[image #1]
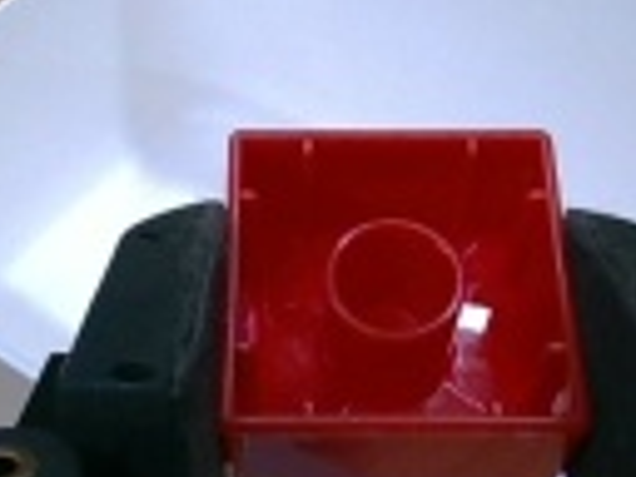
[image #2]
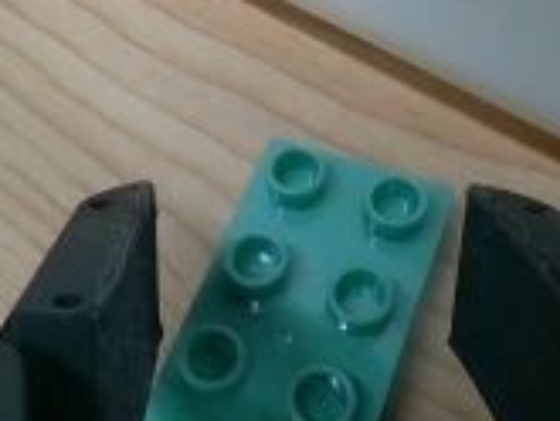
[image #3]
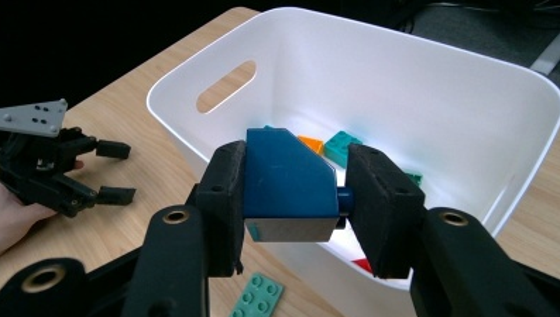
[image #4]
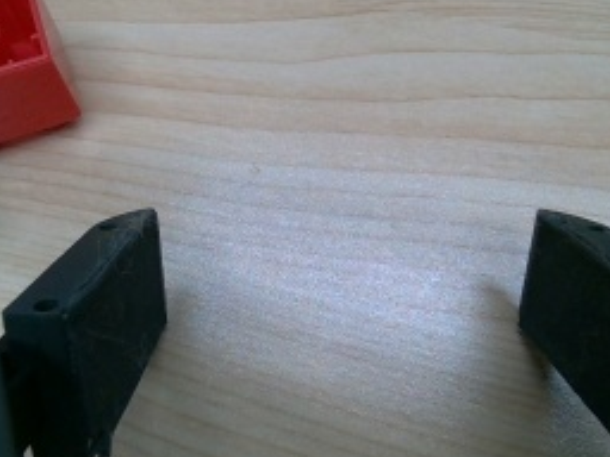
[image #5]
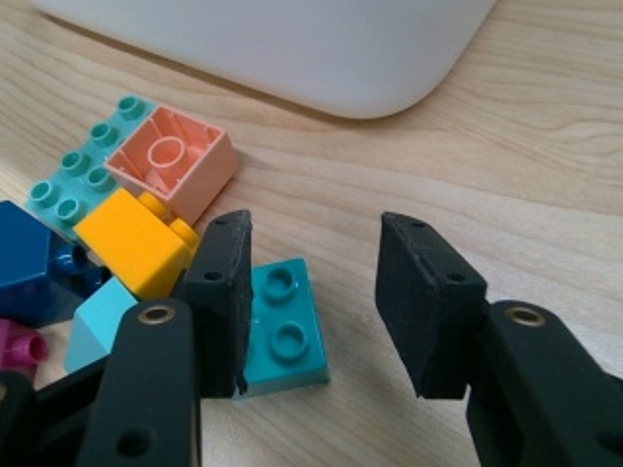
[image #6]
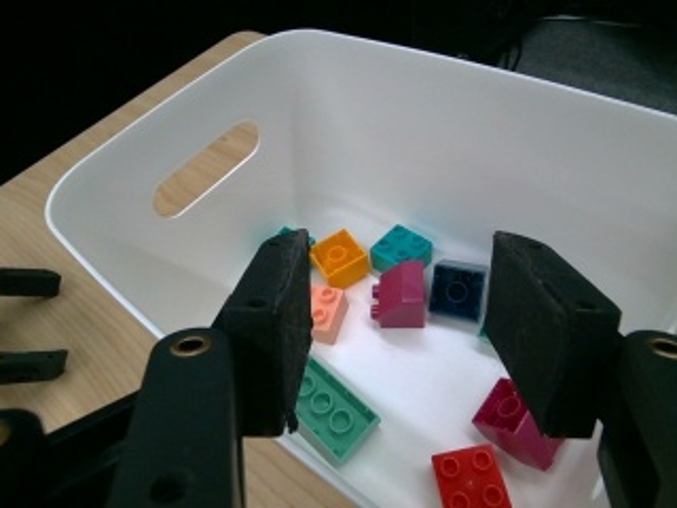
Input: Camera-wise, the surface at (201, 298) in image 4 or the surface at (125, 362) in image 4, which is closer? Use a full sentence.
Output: Measured from the camera, the closer of the surface at (201, 298) in image 4 and the surface at (125, 362) in image 4 is the surface at (125, 362) in image 4.
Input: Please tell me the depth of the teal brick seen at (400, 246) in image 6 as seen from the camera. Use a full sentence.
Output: In camera coordinates, the teal brick seen at (400, 246) in image 6 has a depth of 31 cm.
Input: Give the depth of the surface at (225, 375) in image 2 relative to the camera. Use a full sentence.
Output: Along the camera's viewing axis, the surface at (225, 375) in image 2 is 10 cm out.
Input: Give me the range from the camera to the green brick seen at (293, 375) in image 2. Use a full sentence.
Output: The green brick seen at (293, 375) in image 2 sits 10 cm from the camera.
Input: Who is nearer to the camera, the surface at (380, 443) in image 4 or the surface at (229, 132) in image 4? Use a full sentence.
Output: Looking at the surface at (380, 443) in image 4 and the surface at (229, 132) in image 4, what sits nearer the lens is the surface at (380, 443) in image 4.
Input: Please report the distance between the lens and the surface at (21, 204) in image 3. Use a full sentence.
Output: The surface at (21, 204) in image 3 sits 33 cm from the camera.
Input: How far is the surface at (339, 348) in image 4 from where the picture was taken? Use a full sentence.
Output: Looking through the camera, the surface at (339, 348) in image 4 is about 10 cm away.
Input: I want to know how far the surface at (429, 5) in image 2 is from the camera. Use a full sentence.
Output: The z-distance from the camera to the surface at (429, 5) in image 2 is 11 cm.
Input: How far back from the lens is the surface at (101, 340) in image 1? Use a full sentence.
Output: Along the camera's viewing axis, the surface at (101, 340) in image 1 is 8 cm out.
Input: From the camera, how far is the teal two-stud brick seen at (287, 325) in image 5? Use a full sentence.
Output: Along the camera's viewing axis, the teal two-stud brick seen at (287, 325) in image 5 is 11 cm out.
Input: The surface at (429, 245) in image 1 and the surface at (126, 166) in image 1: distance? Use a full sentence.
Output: The real-world distance between the surface at (429, 245) in image 1 and the surface at (126, 166) in image 1 is approximately 30 cm.
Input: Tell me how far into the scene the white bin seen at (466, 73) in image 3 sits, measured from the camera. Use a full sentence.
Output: The distance from the camera to the white bin seen at (466, 73) in image 3 comes out to 23 cm.
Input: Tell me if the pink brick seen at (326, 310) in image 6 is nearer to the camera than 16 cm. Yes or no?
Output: No.
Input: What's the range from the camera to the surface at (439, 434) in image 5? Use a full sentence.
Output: The surface at (439, 434) in image 5 appears at a camera distance of 11 cm.
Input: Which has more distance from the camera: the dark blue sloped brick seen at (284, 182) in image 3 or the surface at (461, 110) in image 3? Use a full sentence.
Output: Between the surface at (461, 110) in image 3 and the dark blue sloped brick seen at (284, 182) in image 3, the greater distance from the camera belongs to the surface at (461, 110) in image 3.
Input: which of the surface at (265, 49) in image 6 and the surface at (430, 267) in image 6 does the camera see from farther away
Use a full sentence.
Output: Of the surface at (265, 49) in image 6 and the surface at (430, 267) in image 6, the more remote from the camera is the surface at (430, 267) in image 6.
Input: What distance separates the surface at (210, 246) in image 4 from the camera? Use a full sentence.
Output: The surface at (210, 246) in image 4 sits 11 cm from the camera.
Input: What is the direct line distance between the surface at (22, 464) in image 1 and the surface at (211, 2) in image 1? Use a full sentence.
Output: Taking depth into account, the surface at (22, 464) in image 1 and the surface at (211, 2) in image 1 are 32 cm apart.
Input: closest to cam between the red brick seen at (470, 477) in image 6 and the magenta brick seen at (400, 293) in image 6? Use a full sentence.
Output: Comparing the red brick seen at (470, 477) in image 6 with the magenta brick seen at (400, 293) in image 6, the nearer to the camera is the red brick.
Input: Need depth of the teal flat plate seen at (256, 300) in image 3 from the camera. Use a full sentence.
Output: The distance between the lens and the teal flat plate seen at (256, 300) in image 3 is 27 cm.
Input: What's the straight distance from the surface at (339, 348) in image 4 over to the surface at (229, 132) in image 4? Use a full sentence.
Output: Measured in 3D, the distance from the surface at (339, 348) in image 4 to the surface at (229, 132) in image 4 is 6 cm.
